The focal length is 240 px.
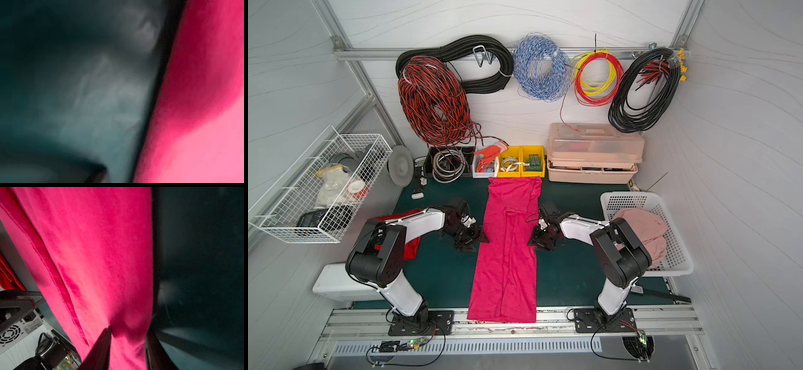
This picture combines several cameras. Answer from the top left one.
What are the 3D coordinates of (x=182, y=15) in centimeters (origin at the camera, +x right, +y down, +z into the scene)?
(1.8, -2.1, 6.8)

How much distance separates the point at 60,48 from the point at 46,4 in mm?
11

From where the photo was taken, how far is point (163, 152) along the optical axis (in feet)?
0.33

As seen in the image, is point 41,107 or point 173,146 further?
point 173,146

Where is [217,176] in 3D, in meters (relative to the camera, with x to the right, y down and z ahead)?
(0.057, 0.048, 0.141)

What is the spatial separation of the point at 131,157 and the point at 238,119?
52mm

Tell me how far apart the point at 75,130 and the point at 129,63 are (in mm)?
27

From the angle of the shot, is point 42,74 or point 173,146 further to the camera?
point 173,146

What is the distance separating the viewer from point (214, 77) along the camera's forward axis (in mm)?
83

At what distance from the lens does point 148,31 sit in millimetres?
68

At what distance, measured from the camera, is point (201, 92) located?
8.6 centimetres

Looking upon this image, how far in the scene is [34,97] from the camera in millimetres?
71

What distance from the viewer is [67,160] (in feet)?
0.30

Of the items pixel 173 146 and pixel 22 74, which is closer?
pixel 22 74

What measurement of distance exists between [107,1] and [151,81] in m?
0.03

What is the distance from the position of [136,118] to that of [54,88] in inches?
1.23

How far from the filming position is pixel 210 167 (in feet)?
0.42

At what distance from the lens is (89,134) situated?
0.09 metres

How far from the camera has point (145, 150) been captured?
102 millimetres

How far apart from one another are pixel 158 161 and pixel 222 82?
4.0 centimetres

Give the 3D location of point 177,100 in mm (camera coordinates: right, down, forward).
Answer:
(20, 3, 85)
